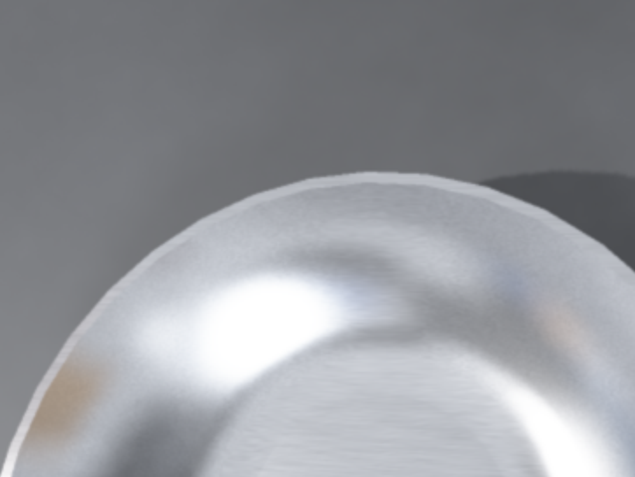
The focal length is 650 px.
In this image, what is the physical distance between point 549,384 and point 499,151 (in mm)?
80

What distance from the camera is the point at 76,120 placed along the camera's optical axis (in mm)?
273

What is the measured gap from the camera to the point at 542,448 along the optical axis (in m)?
0.17

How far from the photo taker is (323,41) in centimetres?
24.8

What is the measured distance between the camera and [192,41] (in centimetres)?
26.9

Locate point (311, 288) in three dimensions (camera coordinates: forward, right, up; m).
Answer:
(0.192, -0.001, -0.015)

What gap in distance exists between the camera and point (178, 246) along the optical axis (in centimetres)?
18.3

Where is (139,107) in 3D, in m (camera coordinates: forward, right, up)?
(0.265, -0.067, 0.049)

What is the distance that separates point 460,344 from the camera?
18.0 centimetres

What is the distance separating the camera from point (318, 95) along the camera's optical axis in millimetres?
240

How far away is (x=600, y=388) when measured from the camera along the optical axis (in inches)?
6.04

